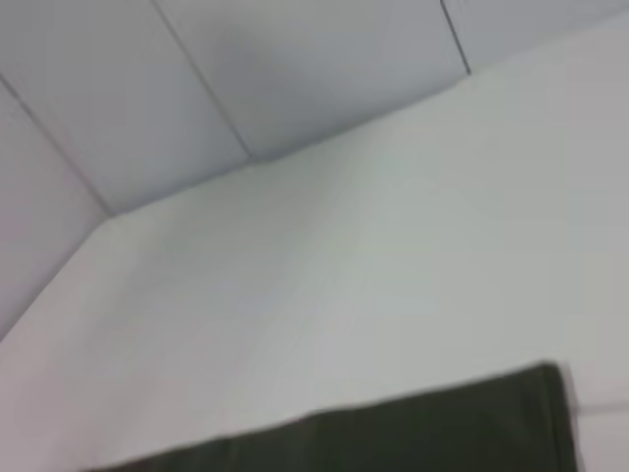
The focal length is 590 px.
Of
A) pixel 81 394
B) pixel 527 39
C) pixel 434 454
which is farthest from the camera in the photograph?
pixel 527 39

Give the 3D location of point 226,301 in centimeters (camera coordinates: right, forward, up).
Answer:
(-10.8, 68.8, -7.3)

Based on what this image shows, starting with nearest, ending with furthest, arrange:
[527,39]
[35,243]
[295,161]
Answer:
[527,39] → [295,161] → [35,243]

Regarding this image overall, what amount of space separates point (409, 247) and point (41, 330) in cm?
62.3

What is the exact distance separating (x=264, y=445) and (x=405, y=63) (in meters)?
0.598

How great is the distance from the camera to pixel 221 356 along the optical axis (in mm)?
604

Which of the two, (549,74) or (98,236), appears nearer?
(549,74)

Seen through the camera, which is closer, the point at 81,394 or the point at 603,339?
the point at 603,339

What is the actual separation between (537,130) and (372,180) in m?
0.199

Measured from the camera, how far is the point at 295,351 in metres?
0.546

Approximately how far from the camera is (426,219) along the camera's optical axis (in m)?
0.606

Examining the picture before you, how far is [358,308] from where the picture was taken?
54.9 centimetres

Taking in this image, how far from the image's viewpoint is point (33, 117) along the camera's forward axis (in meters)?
1.094

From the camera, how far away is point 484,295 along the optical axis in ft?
1.568

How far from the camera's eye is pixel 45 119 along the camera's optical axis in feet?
3.589

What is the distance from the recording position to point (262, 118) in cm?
97.5

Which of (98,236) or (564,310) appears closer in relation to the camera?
(564,310)

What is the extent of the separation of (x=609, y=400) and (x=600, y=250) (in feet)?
0.447

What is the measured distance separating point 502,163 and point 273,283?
276mm

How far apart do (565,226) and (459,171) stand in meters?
0.175

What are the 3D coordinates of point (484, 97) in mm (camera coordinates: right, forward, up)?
(207, 758, 177)

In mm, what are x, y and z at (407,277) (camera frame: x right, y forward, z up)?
(80, 547, -37)

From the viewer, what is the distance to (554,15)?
793mm
